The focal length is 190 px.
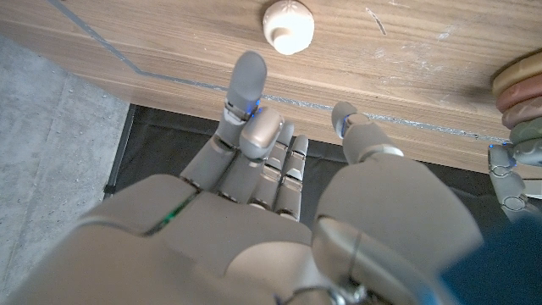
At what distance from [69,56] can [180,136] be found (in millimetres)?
290

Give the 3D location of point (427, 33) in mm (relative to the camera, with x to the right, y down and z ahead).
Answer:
(139, -105, 171)

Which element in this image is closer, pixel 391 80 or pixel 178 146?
pixel 391 80

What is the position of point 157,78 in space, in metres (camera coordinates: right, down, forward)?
(-0.234, -0.149, 0.378)

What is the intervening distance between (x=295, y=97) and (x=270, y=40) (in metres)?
0.16

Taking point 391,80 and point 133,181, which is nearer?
point 391,80

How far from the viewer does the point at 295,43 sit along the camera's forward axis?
18.2 centimetres

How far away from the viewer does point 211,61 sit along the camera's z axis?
0.922 feet

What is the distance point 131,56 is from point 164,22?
5.57 inches

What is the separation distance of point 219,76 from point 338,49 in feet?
0.65

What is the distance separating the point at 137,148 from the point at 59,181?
0.618ft

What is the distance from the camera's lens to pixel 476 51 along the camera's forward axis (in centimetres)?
18.0

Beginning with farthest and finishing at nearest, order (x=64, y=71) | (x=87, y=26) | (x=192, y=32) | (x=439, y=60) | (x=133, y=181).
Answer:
(x=133, y=181) > (x=64, y=71) > (x=87, y=26) > (x=192, y=32) > (x=439, y=60)

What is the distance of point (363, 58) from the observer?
0.712 ft

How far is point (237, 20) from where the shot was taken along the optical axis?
0.653 feet

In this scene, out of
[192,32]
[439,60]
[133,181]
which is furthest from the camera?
[133,181]

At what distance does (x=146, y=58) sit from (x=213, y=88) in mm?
113

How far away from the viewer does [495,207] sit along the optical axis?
61.3cm

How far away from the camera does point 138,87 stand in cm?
45.3

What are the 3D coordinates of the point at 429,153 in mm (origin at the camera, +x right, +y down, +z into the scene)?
(431, -14, 524)

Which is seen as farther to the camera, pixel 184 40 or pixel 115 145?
pixel 115 145

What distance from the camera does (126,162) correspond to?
611 millimetres

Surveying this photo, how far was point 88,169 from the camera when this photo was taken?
0.54 m
